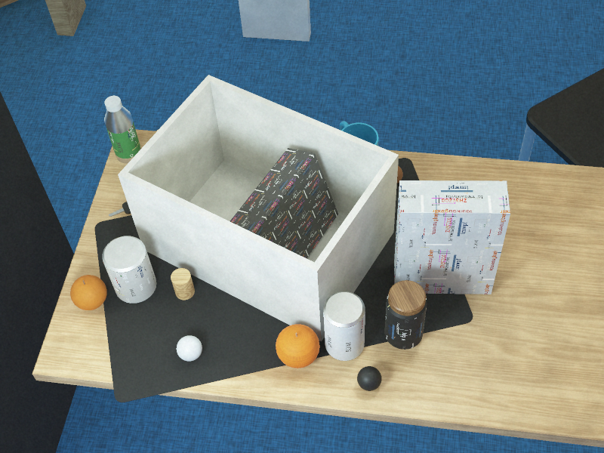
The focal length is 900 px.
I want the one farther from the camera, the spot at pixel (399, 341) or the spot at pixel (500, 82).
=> The spot at pixel (500, 82).
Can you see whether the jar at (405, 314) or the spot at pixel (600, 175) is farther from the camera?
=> The spot at pixel (600, 175).
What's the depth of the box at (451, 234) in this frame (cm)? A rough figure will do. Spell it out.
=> One hundred forty-two centimetres.
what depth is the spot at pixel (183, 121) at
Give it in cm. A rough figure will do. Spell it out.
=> One hundred fifty-six centimetres.
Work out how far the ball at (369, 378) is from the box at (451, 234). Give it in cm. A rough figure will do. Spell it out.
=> Twenty-six centimetres.
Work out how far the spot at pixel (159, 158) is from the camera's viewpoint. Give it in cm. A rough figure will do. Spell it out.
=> One hundred fifty-four centimetres.
